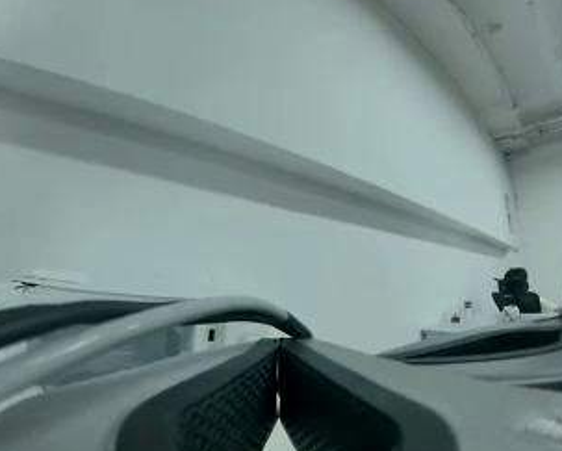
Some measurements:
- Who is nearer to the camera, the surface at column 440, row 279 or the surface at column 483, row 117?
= surface at column 440, row 279
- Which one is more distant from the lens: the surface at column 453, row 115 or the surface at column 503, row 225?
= surface at column 503, row 225
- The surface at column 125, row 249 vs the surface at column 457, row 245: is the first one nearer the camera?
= Yes
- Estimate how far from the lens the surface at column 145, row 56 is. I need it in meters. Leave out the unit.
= 0.65
